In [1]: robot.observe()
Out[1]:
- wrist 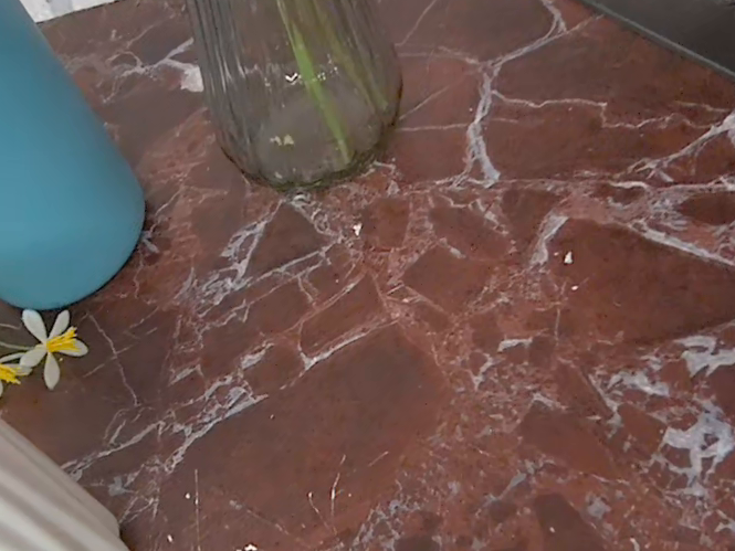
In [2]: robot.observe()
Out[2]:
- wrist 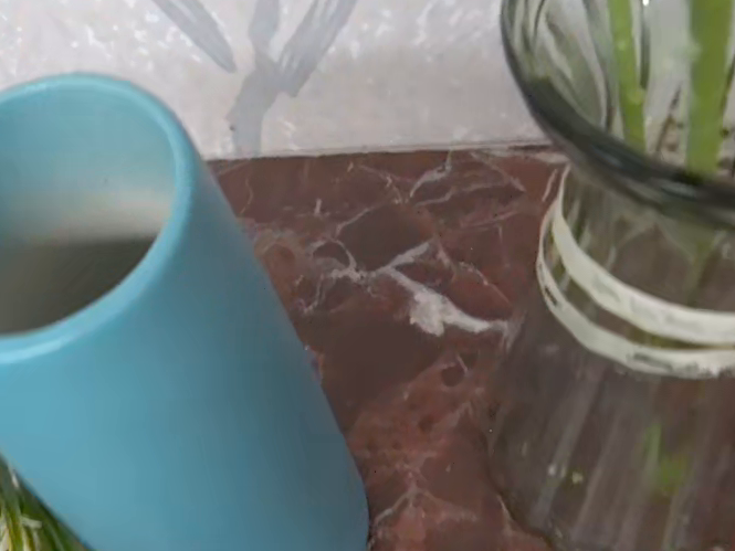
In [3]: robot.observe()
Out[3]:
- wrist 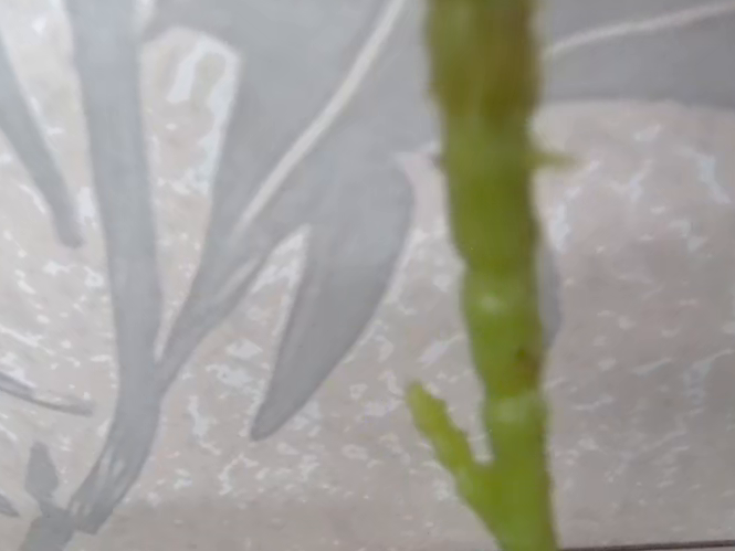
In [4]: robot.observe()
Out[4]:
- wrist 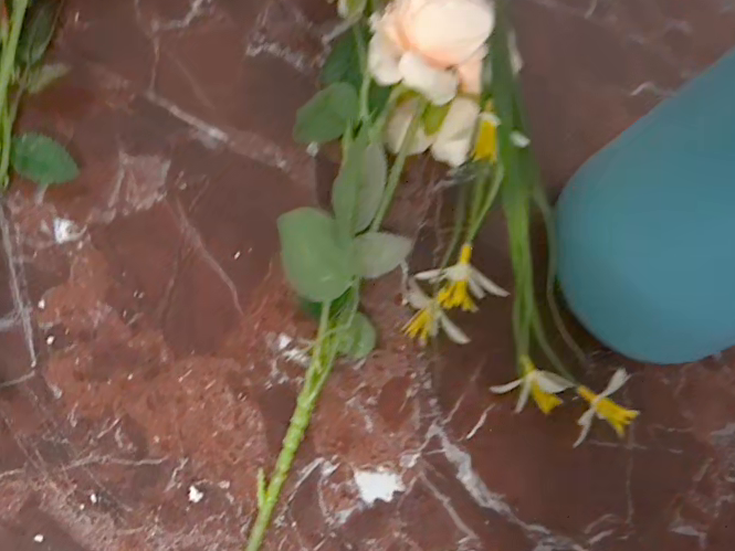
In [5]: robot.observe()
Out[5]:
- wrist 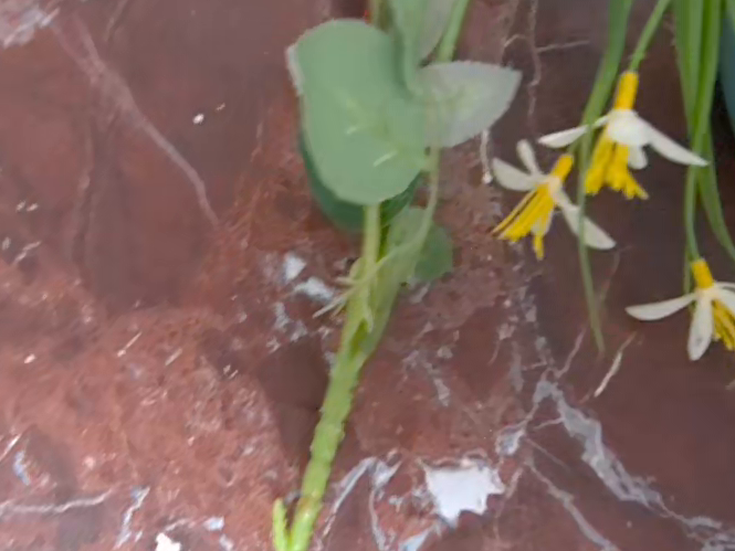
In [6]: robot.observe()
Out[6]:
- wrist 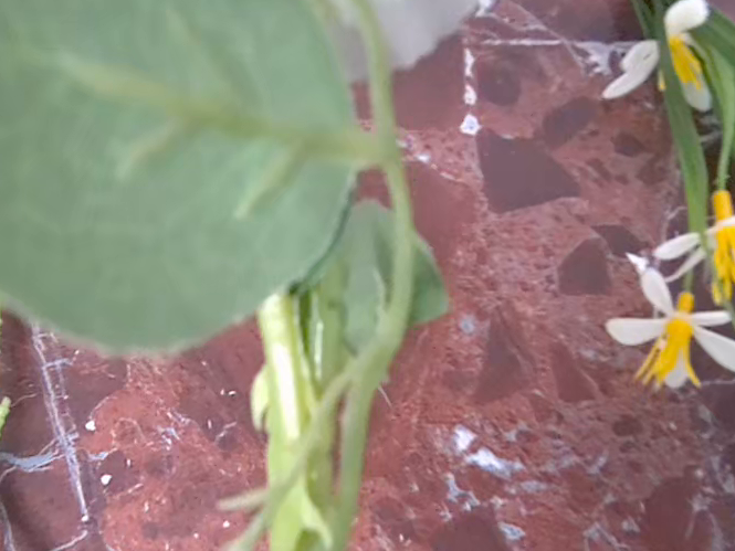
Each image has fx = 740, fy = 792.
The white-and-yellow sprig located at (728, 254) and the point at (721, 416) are 4.5 centimetres apart.
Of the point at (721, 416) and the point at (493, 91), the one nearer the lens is the point at (721, 416).
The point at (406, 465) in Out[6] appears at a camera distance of 20.4 centimetres.
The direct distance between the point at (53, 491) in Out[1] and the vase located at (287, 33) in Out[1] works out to 20.8 centimetres.
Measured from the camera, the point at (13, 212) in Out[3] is 21.7 centimetres away.
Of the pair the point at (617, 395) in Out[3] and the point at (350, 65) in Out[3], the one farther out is the point at (617, 395) in Out[3].
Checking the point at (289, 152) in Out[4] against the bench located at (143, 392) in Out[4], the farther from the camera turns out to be the point at (289, 152) in Out[4].
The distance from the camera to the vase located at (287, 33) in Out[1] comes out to 34.0 centimetres.
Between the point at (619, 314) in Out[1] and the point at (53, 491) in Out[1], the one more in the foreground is the point at (53, 491) in Out[1].
